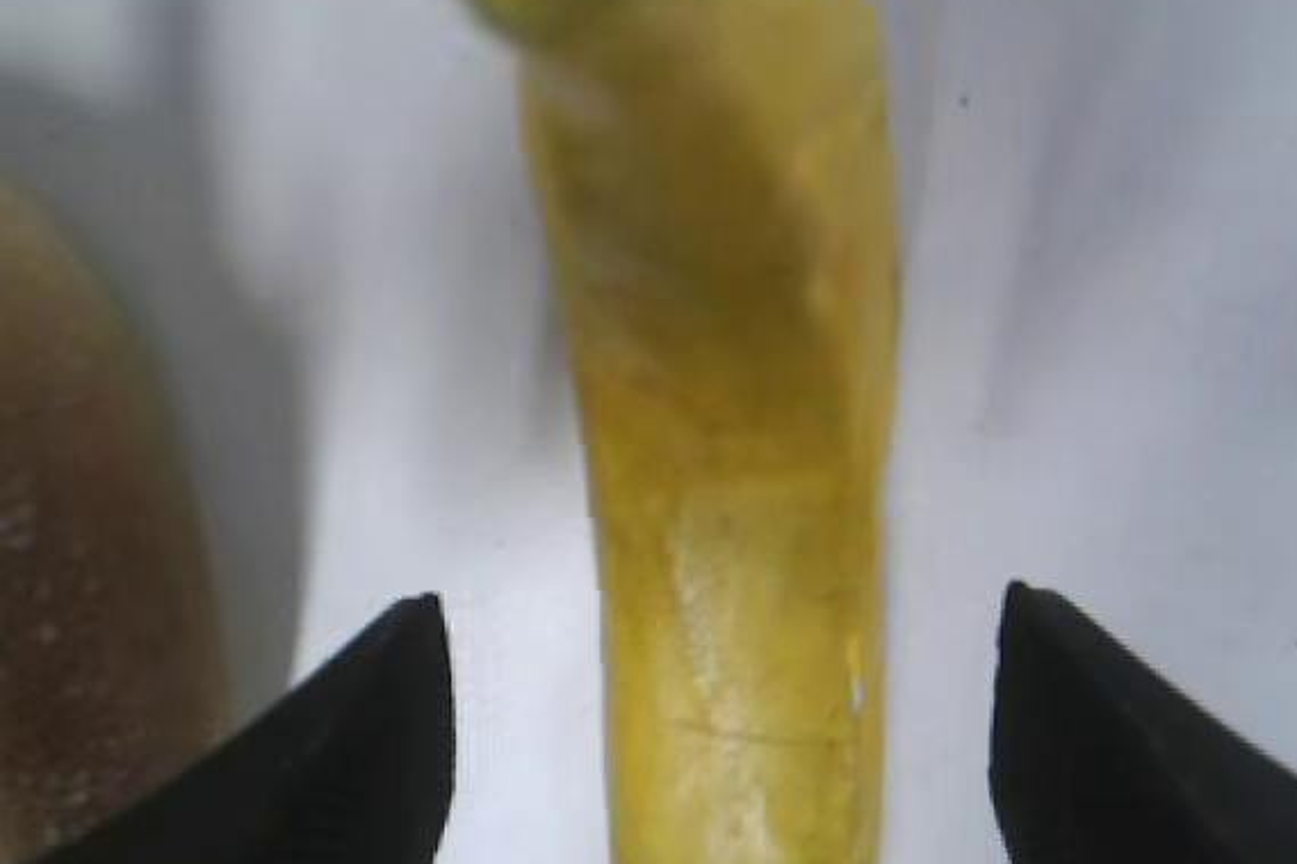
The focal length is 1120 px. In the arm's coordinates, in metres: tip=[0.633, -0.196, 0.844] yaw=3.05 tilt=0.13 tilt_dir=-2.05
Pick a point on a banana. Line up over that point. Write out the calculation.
Banana: pixel (730, 504)
Going straight down, the gripper lands at: (715, 611)
Offset right in the picture: about 0.002 m
Offset up in the picture: about 0.014 m
Picture right, in the arm's axes = (cos(yaw), sin(yaw)) = (cos(3.05), sin(3.05)) = (-0.996, 0.091)
Picture up, in the arm's axes = (-sin(yaw), cos(yaw)) = (-0.091, -0.996)
Move = offset right * picture right + offset up * picture up = 0.002 * (-0.996, 0.091) + 0.014 * (-0.091, -0.996) = (-0.003, -0.014) m
New position = tip + move = (0.633, -0.196) + (-0.003, -0.014) = (0.630, -0.210) m
Distance to move = sqrt((-0.003)^2 + (-0.014)^2) = 0.014 m
Lined up to begin with (within 0.02 m)? 0.014 < 0.02, so yes
